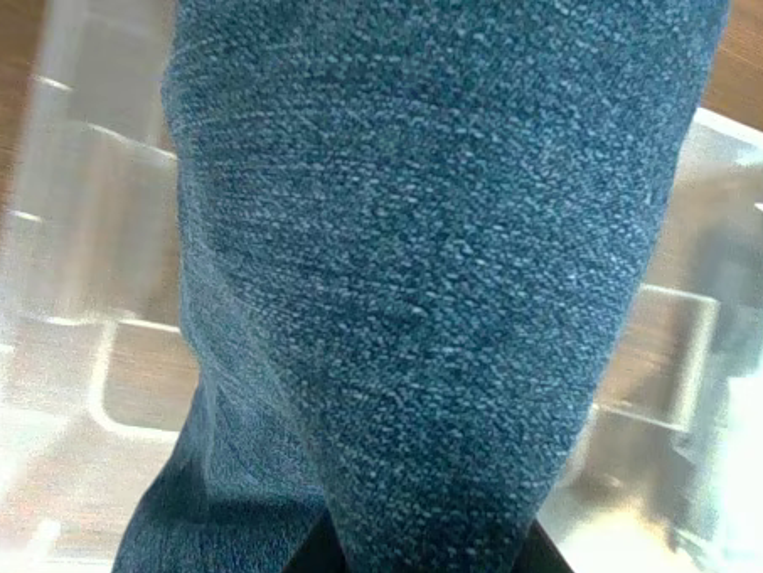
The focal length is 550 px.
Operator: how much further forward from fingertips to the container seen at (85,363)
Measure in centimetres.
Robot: 20.6 centimetres.
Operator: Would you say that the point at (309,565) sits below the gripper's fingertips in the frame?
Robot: Yes.
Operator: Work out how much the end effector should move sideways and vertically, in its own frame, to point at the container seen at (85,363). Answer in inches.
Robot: 8.2 inches to the left / 4.0 inches down.
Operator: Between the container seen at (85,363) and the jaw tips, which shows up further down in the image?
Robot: The jaw tips.
